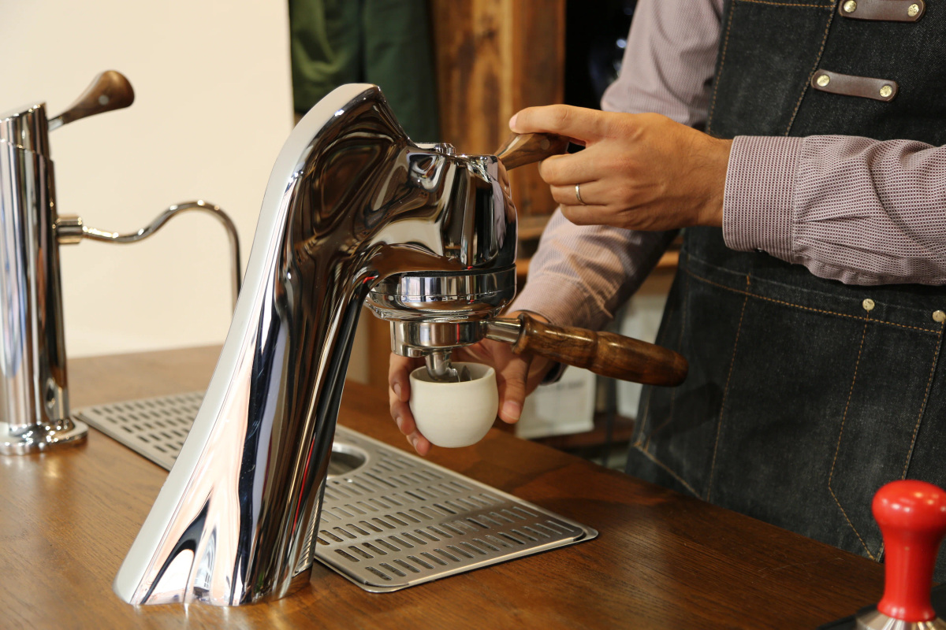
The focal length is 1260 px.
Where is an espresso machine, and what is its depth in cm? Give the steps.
Pixel: (307, 331)
Edges: (175, 600), (515, 137)
Apparent size = sqrt((515 - 175)^2 + (600 - 137)^2) = 574 px
Physical size ≈ 38.7 cm
Distance from the camera = focal length * physical size / apparent size = 1260 * 38.7 / 574 = 85.0 cm
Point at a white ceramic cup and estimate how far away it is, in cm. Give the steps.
Pixel: (454, 406)
Edges: (411, 413), (498, 398)
Apparent size = sqrt((498 - 411)^2 + (413 - 398)^2) = 88 px
Physical size ≈ 6.4 cm
Distance from the camera = focal length * physical size / apparent size = 1260 * 6.4 / 88 = 91.6 cm
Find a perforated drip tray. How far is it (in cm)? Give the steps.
Pixel: (377, 502)
Edges: (77, 415), (596, 535)
Apparent size = sqrt((596 - 77)^2 + (535 - 415)^2) = 533 px
Physical size ≈ 42.6 cm
Distance from the camera = focal length * physical size / apparent size = 1260 * 42.6 / 533 = 100.7 cm
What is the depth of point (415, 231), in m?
0.86
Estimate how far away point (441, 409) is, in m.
0.91
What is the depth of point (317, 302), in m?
0.85
